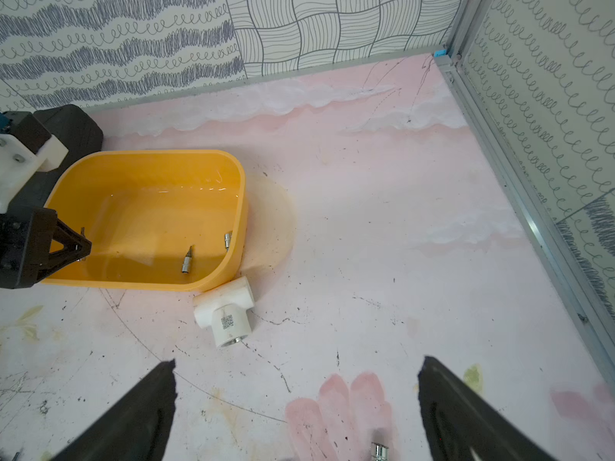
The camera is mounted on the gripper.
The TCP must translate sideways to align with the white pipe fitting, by 3.0 inches to the left.
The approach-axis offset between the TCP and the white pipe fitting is 5.7 inches.
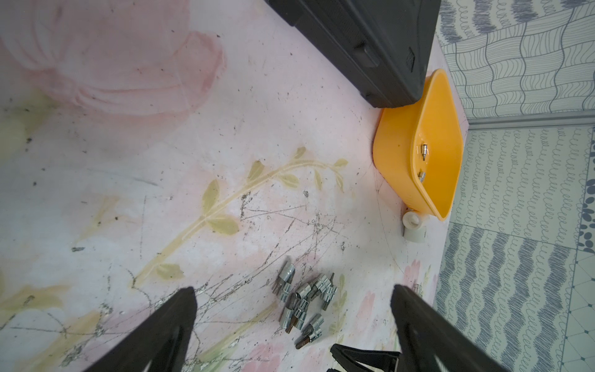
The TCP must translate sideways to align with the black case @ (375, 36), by 2.9 inches to the right.
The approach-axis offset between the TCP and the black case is 6.3 inches.
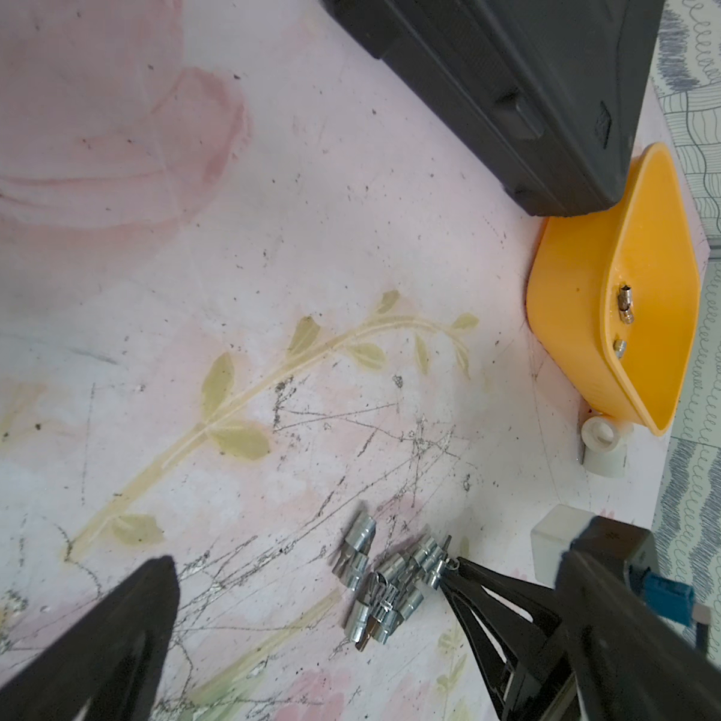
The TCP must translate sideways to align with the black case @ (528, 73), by 2.9 inches to the right.
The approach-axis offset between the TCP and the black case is 6.1 inches.
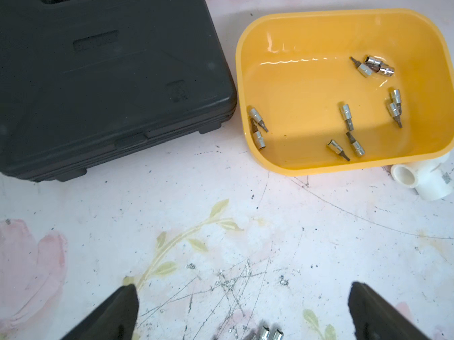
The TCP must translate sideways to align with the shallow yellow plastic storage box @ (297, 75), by 2.9 inches to the right.
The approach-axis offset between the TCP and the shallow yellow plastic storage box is 10.2 inches.
